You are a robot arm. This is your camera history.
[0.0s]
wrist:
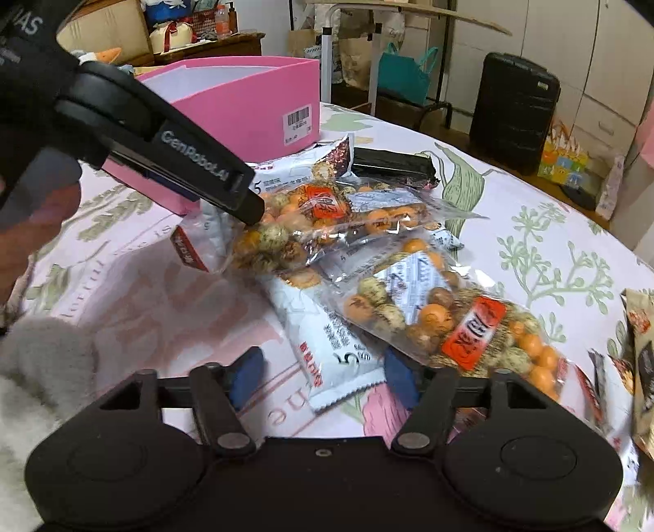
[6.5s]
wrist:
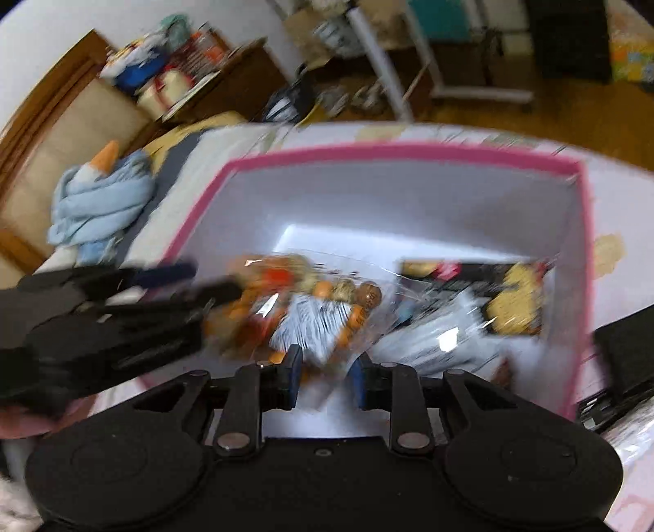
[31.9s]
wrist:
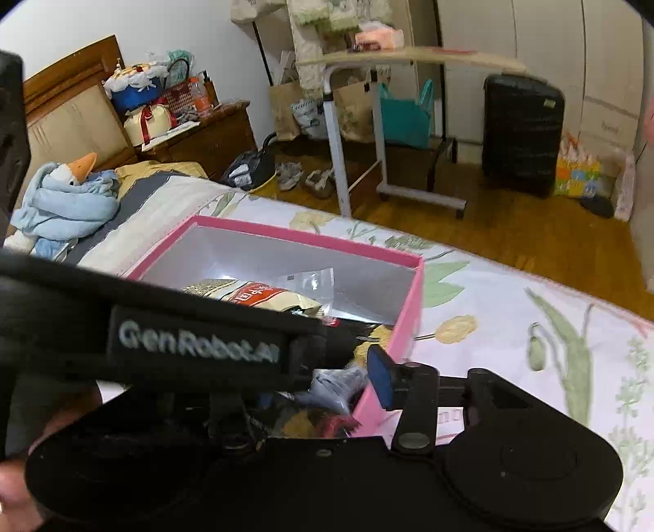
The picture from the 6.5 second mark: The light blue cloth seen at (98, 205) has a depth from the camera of 0.615 metres.
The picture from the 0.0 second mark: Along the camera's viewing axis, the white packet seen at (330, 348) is 0.152 metres out.
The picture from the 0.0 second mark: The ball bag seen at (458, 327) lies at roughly 0.147 metres from the camera.
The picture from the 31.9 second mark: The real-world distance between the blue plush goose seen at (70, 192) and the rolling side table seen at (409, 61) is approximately 0.966 metres.
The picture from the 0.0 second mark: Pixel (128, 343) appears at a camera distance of 0.177 metres.
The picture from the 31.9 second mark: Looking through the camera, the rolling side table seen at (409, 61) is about 0.564 metres away.
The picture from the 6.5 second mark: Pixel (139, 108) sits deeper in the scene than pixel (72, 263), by 0.175 metres.
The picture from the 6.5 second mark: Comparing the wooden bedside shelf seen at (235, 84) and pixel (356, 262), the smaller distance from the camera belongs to pixel (356, 262).
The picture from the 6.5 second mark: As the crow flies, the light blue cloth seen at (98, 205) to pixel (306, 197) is 0.670 metres.
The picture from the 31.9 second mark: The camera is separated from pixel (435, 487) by 0.044 metres.
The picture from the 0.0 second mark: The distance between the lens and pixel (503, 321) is 0.151 metres.
